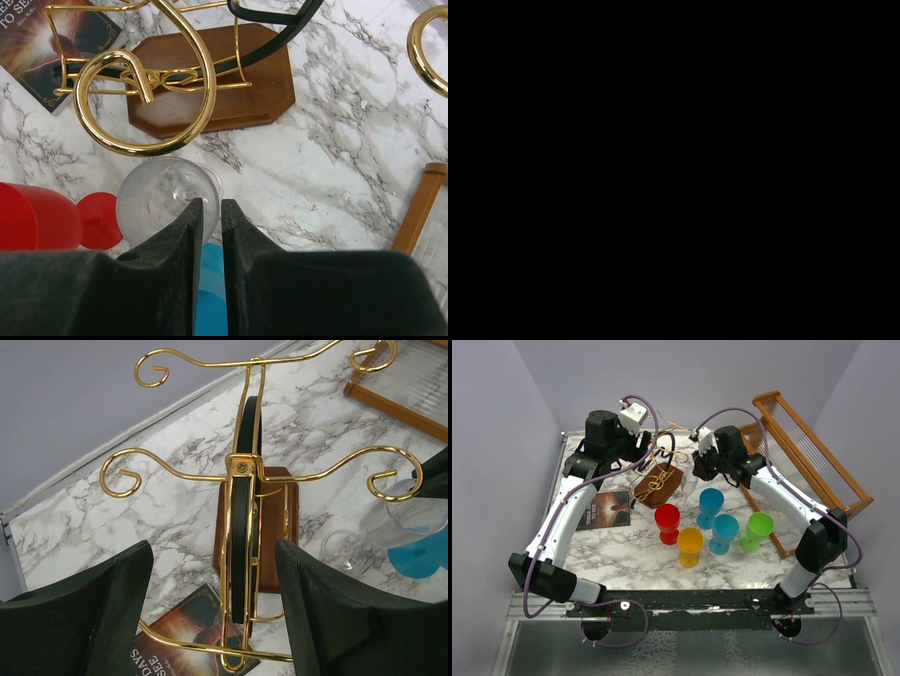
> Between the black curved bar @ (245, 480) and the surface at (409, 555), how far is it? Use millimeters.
365 mm
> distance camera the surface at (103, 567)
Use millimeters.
101 mm
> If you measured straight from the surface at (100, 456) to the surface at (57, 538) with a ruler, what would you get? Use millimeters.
188 mm
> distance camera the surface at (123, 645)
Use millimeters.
106 mm
